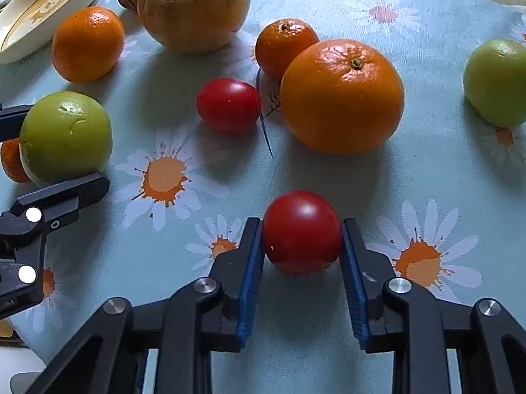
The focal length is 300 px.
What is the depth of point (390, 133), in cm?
13.0
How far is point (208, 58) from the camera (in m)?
0.19
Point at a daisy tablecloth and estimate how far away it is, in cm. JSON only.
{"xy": [471, 161], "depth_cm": 15.2}
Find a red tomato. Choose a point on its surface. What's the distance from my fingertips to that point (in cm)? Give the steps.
Where the fingertips would meet: pixel (301, 236), depth: about 12.9 cm
Red tomato: pixel (301, 232), depth: about 10.5 cm
Forward = object depth - fingertip depth = 10.5 - 12.9 = -2.4 cm
Right of the fingertips: about 0.0 cm
Down from the fingertips: about -0.8 cm
Distance = sqrt(forward^2 + right^2 + down^2) = sqrt((-2.4)^2 + 0.0^2 + (-0.8)^2) = 2.5 cm
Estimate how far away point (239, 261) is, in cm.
9.1
